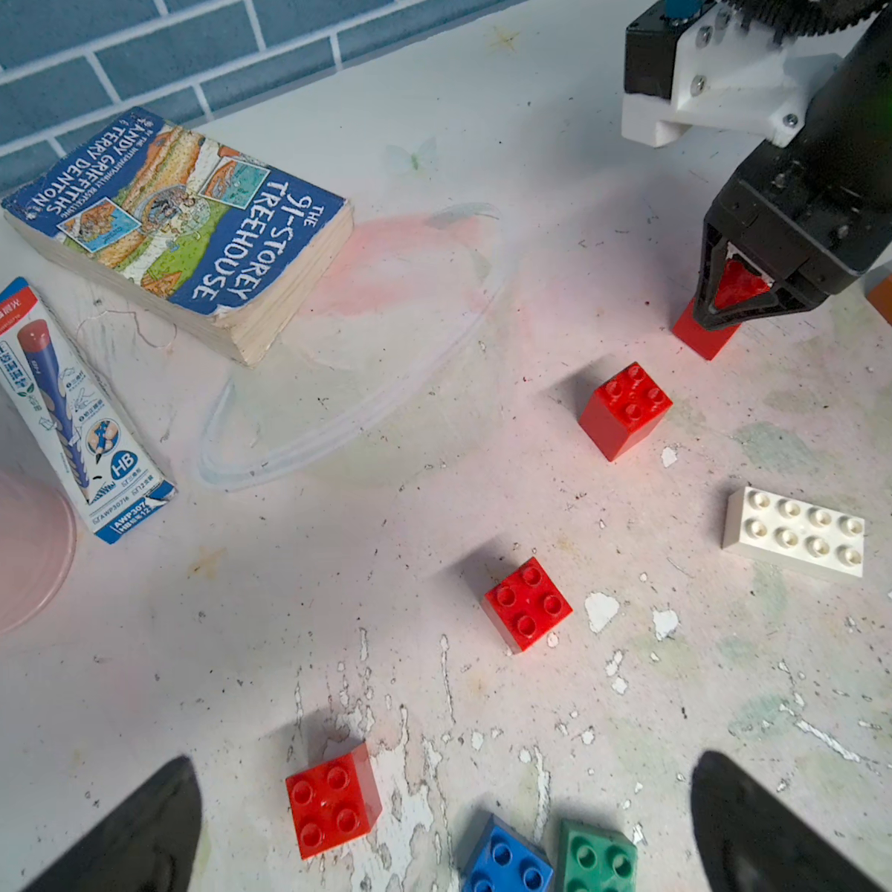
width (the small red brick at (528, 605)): 3.4 centimeters.
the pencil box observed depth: 29.9 centimeters.
